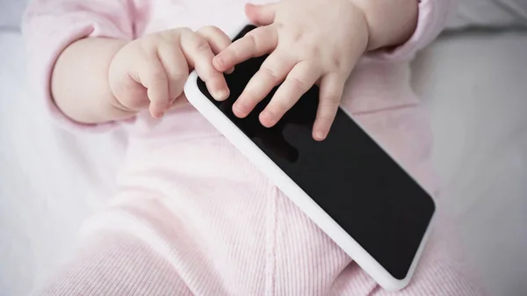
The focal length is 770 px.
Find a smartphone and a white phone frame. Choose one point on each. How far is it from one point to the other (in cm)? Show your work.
Smartphone: pixel (329, 177), depth ≈ 38.6 cm
White phone frame: pixel (298, 191), depth ≈ 37.2 cm
Difference across the image ≈ 1.8 cm
Depth difference = 38.6 - 37.2 = 1.4 cm
Distance = √(difference across the image² + depth difference²) = √(1.8² + 1.4²) = 2.3 cm
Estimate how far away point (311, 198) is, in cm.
37.3
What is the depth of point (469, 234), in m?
0.488
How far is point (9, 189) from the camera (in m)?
0.502
